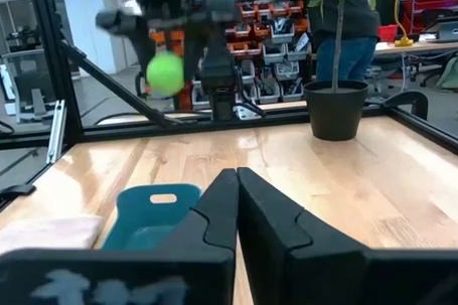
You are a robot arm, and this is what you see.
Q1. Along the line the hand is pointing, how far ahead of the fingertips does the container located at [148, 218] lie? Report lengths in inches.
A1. 9.6

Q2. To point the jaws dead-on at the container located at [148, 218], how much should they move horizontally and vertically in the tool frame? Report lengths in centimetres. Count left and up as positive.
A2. (7.9, -19.7)

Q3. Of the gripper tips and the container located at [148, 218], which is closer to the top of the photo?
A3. the gripper tips

